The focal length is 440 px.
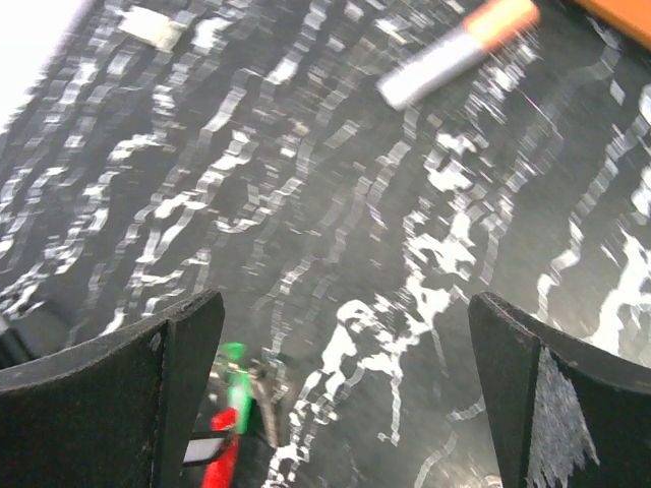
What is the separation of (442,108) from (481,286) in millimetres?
133

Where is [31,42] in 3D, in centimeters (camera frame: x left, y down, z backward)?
(37.7, -26.0, -60.4)

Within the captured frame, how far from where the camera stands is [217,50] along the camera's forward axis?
0.450m

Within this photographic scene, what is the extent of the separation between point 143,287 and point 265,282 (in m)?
0.127

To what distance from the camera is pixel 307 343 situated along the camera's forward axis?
0.304 metres

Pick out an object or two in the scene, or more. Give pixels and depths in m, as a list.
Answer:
- orange-and-white tube [458,52]: 0.306 m

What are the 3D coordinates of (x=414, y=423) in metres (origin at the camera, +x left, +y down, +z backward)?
(-0.053, 0.106, -0.255)

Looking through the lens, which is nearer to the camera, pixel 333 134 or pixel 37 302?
pixel 333 134

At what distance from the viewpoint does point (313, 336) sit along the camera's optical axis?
303 mm

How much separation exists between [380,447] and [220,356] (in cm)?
13.6

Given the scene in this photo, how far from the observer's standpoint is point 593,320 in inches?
8.89

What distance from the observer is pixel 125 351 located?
9.4 cm

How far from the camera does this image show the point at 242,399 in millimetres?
286

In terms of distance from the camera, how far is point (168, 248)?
1.296 ft

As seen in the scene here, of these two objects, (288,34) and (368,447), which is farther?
(288,34)

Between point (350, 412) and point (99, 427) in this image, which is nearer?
point (99, 427)

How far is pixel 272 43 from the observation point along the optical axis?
1.364 feet

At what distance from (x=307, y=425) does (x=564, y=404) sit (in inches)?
9.24
